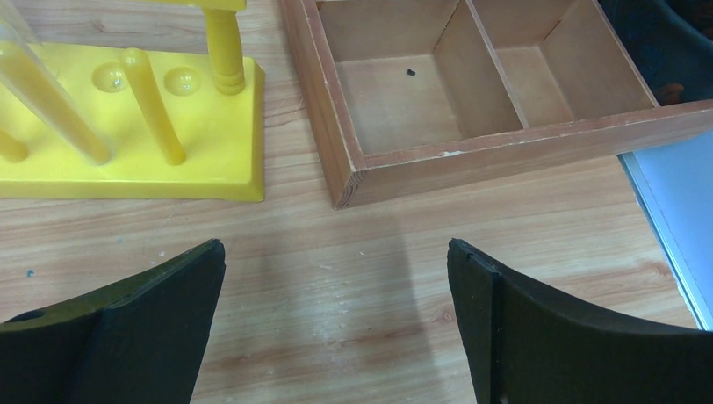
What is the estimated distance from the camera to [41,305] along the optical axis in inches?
5.99

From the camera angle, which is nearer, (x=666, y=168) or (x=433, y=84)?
(x=433, y=84)

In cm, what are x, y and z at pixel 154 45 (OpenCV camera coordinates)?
(-11.2, -8.6, 20.4)

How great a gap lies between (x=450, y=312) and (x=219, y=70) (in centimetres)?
15.9

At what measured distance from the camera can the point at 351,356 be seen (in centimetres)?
17.1

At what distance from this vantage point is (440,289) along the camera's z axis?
191 millimetres

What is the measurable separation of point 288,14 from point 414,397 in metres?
0.208

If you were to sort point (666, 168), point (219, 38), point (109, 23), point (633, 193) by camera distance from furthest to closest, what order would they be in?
point (666, 168) > point (633, 193) > point (109, 23) > point (219, 38)

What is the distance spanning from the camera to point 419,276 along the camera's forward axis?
0.626ft

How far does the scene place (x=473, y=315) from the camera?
118 mm

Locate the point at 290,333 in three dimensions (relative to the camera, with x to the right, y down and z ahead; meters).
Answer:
(-0.030, 0.059, 0.169)

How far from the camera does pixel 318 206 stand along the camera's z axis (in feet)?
0.631

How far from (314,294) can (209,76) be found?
120 mm

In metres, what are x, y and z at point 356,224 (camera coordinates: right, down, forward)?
(0.000, 0.011, 0.193)

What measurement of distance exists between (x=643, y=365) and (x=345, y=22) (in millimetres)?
190

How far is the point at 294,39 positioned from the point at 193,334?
159 mm

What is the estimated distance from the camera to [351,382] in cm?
16.7

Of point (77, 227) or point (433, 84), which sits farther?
point (433, 84)

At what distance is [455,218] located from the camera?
0.677 feet

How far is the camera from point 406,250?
0.194m

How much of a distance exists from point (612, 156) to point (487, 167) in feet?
0.369

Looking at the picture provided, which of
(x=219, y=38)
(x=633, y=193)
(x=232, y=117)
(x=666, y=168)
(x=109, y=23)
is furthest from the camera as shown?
(x=666, y=168)
